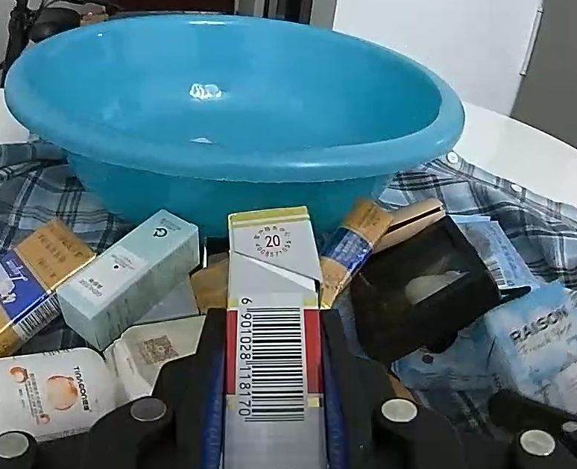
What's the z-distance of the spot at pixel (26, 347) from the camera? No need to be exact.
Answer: About 21 centimeters
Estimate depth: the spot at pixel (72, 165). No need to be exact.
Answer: About 27 centimeters
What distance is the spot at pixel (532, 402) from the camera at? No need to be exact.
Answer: About 17 centimeters
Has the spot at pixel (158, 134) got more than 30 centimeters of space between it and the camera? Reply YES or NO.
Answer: YES
